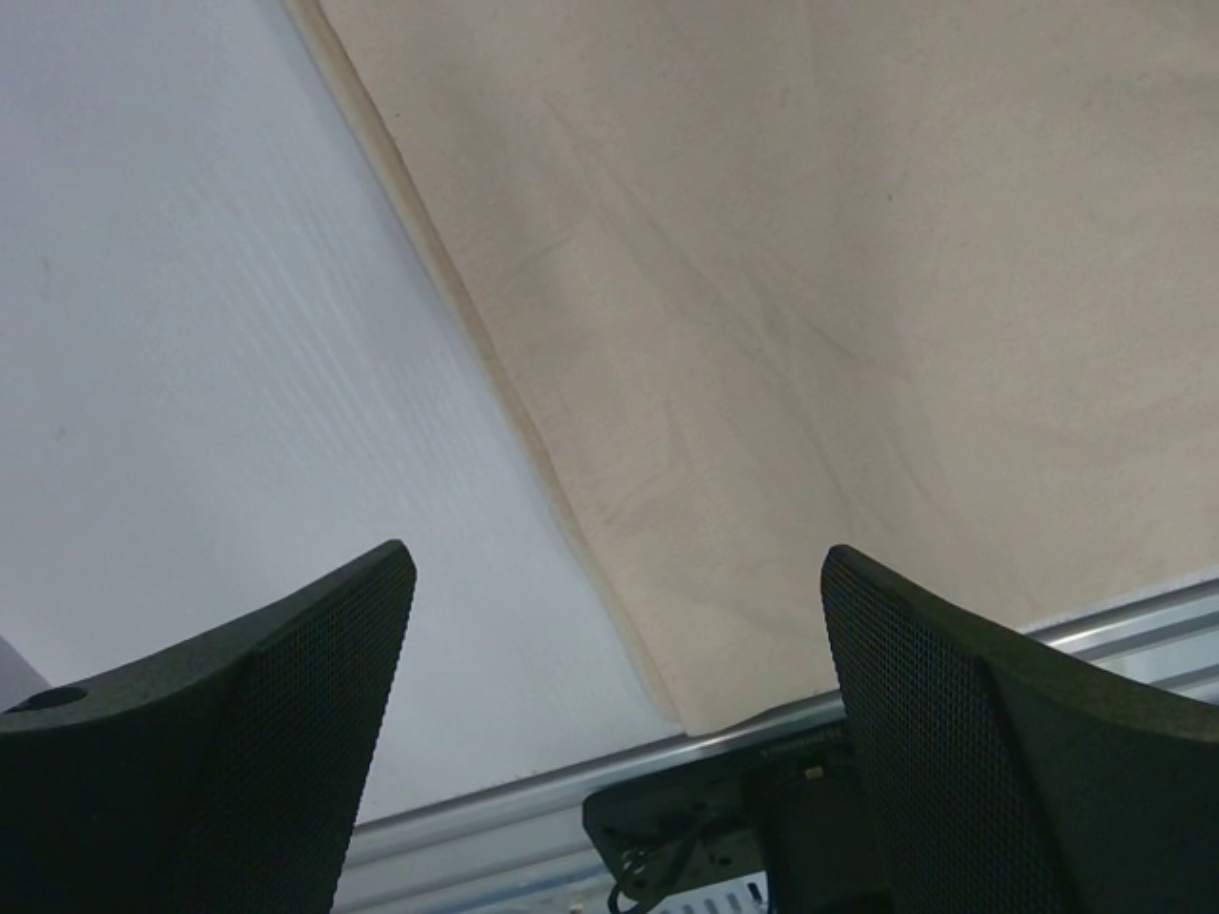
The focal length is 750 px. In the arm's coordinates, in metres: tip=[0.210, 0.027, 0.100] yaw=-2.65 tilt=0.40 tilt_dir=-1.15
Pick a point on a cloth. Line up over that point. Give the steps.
Cloth: at (814, 275)
Going straight down, the gripper lands at: (610, 394)
Offset right in the image ≈ 0.060 m
Offset up in the image ≈ 0.037 m
Image right, in the arm's axes = (cos(yaw), sin(yaw)) = (cos(-2.65), sin(-2.65)) = (-0.882, -0.472)
Image up, in the arm's axes = (-sin(yaw), cos(yaw)) = (0.472, -0.882)
Move = offset right × image right + offset up × image up = 0.060 × (-0.882, -0.472) + 0.037 × (0.472, -0.882) = (-0.035, -0.061) m
Target = tip + move = (0.210, 0.027) + (-0.035, -0.061) = (0.175, -0.034) m
Distance to move = √((-0.035)² + (-0.061)²) = 0.070 m
Lined up before moving (within 0.02 m)? 0.070 ≥ 0.02, so no
